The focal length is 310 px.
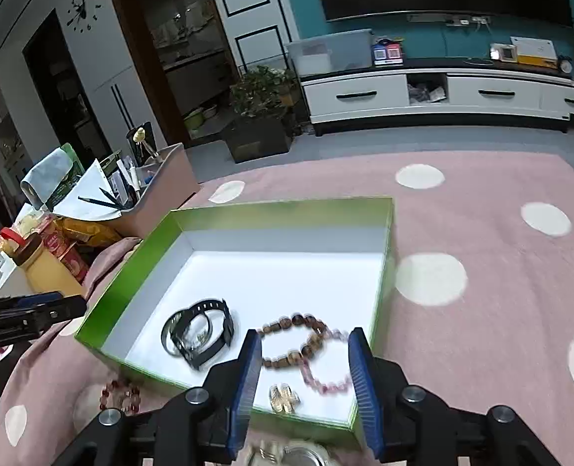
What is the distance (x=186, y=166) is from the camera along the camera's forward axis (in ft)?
1.849

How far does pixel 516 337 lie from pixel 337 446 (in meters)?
0.170

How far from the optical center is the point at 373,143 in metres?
1.604

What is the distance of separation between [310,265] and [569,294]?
0.280 meters

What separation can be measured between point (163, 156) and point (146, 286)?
0.316 meters

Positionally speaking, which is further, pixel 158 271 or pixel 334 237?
pixel 158 271

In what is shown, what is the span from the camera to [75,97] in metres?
3.116

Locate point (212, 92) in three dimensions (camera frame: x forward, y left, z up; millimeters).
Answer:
(3344, 914, 1710)

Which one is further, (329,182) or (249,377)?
(329,182)

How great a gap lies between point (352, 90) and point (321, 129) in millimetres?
345

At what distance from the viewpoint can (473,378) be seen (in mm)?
181

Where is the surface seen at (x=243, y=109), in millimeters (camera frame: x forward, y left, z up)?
(1919, 300, 829)

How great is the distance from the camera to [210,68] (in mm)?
3254

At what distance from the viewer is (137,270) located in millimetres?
327

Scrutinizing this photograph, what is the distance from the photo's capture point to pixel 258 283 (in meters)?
0.332

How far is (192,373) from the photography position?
0.849ft

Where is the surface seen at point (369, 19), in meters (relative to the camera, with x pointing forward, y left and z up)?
(1.534, -0.483, 1.363)

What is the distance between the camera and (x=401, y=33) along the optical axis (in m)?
1.528

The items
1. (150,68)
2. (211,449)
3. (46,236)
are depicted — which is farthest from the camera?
(150,68)

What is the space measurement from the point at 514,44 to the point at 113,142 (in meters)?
3.533

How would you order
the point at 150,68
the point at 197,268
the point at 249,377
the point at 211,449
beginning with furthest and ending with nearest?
the point at 150,68 > the point at 197,268 > the point at 249,377 > the point at 211,449

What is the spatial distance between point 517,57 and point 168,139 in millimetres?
2832

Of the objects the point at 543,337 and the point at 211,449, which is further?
the point at 543,337
